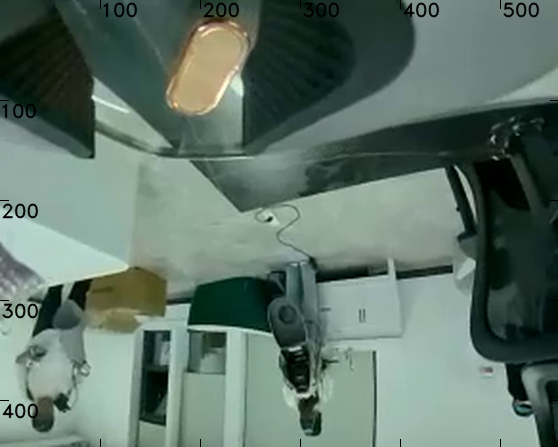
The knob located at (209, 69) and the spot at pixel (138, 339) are 4.74 metres apart.
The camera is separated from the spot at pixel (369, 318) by 2.77 metres.
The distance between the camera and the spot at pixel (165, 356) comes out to 3.91 metres.
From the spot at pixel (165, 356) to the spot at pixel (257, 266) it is 2.38 metres.
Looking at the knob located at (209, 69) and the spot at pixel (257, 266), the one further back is the spot at pixel (257, 266).
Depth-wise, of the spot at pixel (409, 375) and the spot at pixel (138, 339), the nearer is the spot at pixel (409, 375).
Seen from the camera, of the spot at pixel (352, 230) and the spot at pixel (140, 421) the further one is the spot at pixel (140, 421).
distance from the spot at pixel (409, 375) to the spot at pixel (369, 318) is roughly 0.88 metres
